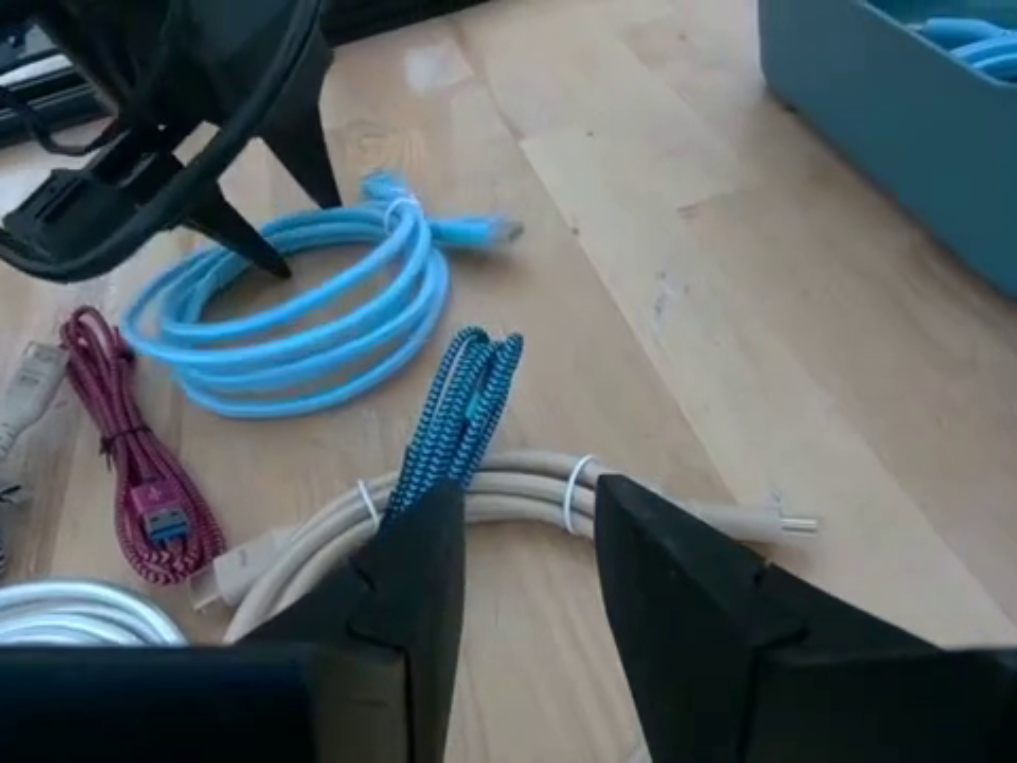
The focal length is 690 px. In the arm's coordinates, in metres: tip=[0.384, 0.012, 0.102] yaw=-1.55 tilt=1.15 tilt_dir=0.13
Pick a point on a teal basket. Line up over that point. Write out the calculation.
Teal basket: pixel (1001, 157)
Going straight down, the gripper lands at: (587, 721)
Error right in the image ≈ 0.151 m
Error up in the image ≈ 0.137 m
Image right, in the arm's axes = (cos(yaw), sin(yaw)) = (cos(-1.55), sin(-1.55)) = (0.021, -1.000)
Image up, in the arm's axes = (-sin(yaw), cos(yaw)) = (1.000, 0.021)
Move = error right × image right + error up × image up = 0.151 × (0.021, -1.000) + 0.137 × (1.000, 0.021) = (0.140, -0.148) m
Goal = tip + move = (0.384, 0.012) + (0.140, -0.148) = (0.524, -0.136) m
Distance to move = √(0.140² + (-0.148)²) = 0.204 m
Already lined up (within 0.02 m)? 0.204 ≥ 0.02, so no
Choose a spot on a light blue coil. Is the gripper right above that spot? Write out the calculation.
Light blue coil: pixel (253, 374)
Going straight down, the gripper lands at: (587, 721)
Error right in the image ≈ -0.114 m
Error up in the image ≈ 0.131 m
Image right, in the arm's axes = (cos(yaw), sin(yaw)) = (cos(-1.55), sin(-1.55)) = (0.021, -1.000)
Image up, in the arm's axes = (-sin(yaw), cos(yaw)) = (1.000, 0.021)
Move = error right × image right + error up × image up = -0.114 × (0.021, -1.000) + 0.131 × (1.000, 0.021) = (0.129, 0.117) m
Goal = tip + move = (0.384, 0.012) + (0.129, 0.117) = (0.513, 0.129) m
Distance to move = √(0.129² + 0.117²) = 0.174 m
Lined up (within 0.02 m)? 0.174 ≥ 0.02, so no
